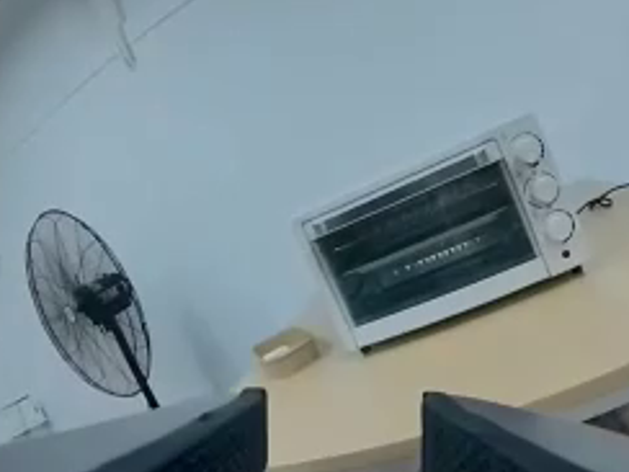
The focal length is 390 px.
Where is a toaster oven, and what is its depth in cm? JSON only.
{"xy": [442, 233], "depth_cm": 61.7}
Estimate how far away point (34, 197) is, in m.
1.996
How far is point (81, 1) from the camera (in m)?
1.778
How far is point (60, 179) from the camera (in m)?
1.924
